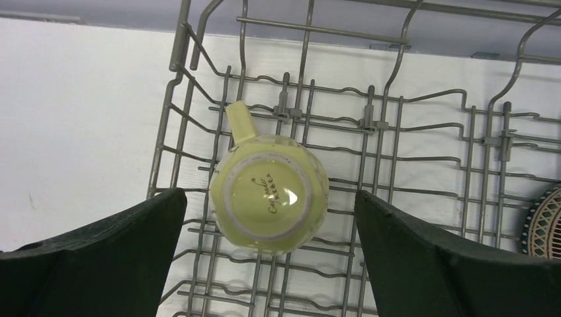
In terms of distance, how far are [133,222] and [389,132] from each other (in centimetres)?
24.4

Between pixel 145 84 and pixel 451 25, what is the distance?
11.63 inches

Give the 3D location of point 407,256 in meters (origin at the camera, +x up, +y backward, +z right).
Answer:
(-0.029, -0.088, 0.039)

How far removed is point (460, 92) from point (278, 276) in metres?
0.247

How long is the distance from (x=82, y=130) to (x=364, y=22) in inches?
11.73

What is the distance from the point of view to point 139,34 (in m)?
0.302

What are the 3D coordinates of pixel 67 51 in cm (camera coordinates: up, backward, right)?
(11.9, -30.3, -22.7)

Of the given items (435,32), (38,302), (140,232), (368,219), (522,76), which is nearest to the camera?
(38,302)

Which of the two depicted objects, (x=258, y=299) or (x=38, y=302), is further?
(x=258, y=299)

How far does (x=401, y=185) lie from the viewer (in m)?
0.273

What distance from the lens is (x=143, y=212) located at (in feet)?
0.344

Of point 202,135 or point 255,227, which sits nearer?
point 255,227

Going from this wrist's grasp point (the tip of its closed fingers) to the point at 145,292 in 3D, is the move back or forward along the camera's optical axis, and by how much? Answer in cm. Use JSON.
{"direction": "back", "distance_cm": 4.3}

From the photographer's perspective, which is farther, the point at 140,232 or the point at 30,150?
the point at 30,150

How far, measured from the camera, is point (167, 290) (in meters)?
0.269

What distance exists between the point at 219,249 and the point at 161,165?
0.332ft

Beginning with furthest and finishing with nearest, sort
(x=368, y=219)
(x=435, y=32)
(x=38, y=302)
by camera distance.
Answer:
(x=435, y=32) → (x=368, y=219) → (x=38, y=302)

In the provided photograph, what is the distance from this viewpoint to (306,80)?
28.6cm

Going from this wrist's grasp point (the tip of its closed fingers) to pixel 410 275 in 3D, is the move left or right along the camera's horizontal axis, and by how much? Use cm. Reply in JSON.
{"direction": "right", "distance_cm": 4.4}

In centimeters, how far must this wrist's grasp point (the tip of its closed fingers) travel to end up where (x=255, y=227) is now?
2.0

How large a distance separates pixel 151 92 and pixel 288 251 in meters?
0.227

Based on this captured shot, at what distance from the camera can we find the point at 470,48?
270 mm

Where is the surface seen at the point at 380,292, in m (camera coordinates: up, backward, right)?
(-0.051, -0.110, 0.040)

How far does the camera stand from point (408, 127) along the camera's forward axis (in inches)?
10.88

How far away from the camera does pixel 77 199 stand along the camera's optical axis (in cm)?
28.6

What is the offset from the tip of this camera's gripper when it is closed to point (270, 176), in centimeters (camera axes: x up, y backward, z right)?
(0.9, -0.7, 0.1)

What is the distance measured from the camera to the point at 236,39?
11.58 inches
